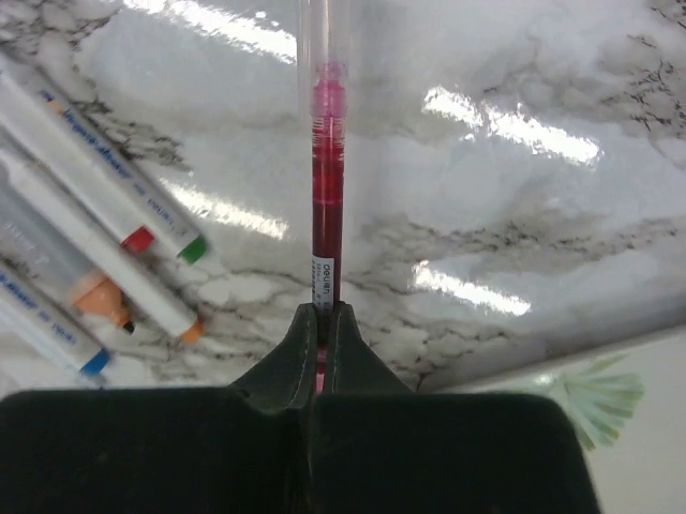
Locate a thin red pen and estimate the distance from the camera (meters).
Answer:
[326,203], 0.127 meters

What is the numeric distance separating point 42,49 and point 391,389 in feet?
0.571

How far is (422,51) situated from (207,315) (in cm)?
14.0

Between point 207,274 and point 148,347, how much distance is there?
0.171 ft

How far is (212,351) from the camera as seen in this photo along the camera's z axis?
0.651 feet

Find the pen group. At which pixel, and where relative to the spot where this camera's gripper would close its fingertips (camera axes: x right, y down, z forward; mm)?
(102, 231), offset (-90, -30, 15)

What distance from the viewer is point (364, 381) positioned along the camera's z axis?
8.1 cm

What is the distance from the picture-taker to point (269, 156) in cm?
16.2

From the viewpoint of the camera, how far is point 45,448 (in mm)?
31

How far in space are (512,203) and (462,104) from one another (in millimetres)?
43

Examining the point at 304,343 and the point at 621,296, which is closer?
the point at 304,343

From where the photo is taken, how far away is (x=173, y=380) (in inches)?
8.13

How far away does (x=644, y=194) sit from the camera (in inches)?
6.19

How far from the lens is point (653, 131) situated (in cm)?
14.9

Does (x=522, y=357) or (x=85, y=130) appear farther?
(x=522, y=357)

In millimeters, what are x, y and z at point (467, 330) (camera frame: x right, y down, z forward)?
(53, 31, 184)

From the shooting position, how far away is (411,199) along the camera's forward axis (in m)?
0.164

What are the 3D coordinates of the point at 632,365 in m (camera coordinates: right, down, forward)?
(0.123, 0.046, 0.179)
